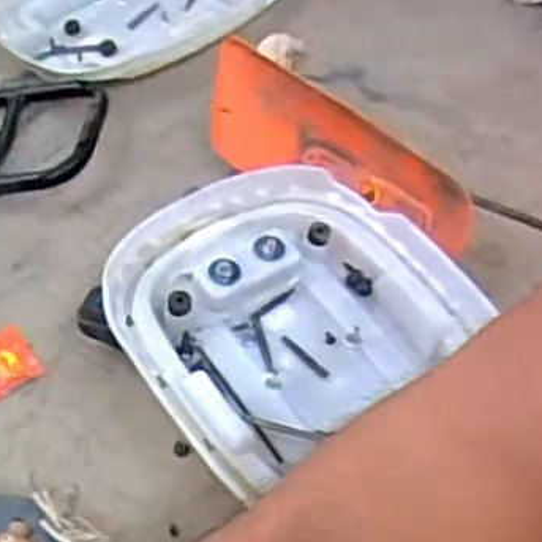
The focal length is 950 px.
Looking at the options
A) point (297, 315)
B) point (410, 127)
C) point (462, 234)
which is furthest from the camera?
point (410, 127)

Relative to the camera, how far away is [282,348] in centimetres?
76.5

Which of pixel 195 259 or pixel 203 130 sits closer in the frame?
pixel 195 259

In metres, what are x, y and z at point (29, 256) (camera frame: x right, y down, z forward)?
(-0.234, -0.014, 0.914)

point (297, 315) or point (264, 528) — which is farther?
point (297, 315)

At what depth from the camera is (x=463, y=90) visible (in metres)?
1.038

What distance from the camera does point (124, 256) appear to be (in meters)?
0.782

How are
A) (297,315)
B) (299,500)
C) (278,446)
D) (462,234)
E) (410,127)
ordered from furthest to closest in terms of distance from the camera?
(410,127), (462,234), (297,315), (278,446), (299,500)

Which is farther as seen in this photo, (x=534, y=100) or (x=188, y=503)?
(x=534, y=100)

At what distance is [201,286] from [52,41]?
508 mm

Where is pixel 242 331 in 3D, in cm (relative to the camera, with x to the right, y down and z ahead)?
(-2.3, 4.9, 77.5)

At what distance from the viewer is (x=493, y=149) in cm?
102.2

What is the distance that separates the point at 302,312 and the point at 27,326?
0.829 feet

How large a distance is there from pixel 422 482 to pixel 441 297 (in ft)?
1.283

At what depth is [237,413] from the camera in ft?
2.291

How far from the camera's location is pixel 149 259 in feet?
2.614

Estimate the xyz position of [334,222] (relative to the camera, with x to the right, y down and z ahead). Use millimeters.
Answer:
(54, -42, 831)

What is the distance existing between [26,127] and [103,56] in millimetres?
142

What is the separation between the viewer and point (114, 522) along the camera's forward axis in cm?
71.4

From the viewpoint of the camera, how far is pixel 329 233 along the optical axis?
0.822 m

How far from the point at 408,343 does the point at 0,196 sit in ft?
1.487

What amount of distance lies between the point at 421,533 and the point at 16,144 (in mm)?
753

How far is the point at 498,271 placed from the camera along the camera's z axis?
89.4 centimetres
